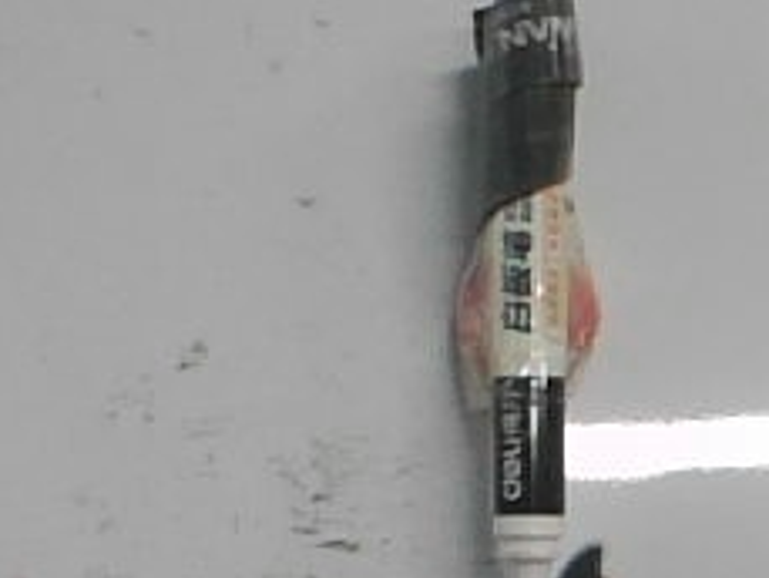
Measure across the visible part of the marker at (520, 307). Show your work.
Physical size ≈ 2.8 cm
Opposite edges: (458, 307), (596, 307)
Size in pixels = 596 - 458 = 138 px
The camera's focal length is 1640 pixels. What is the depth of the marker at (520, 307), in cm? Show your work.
Depth = focal length · physical size / size in pixels = 1640 · 2.8 / 138 = 33.3 cm
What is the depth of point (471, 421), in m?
0.349
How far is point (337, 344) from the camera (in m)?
0.349
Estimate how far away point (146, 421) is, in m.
0.346
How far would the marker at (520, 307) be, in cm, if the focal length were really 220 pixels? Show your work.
Depth = focal length · physical size / size in pixels = 220 · 2.8 / 138 = 4.5 cm
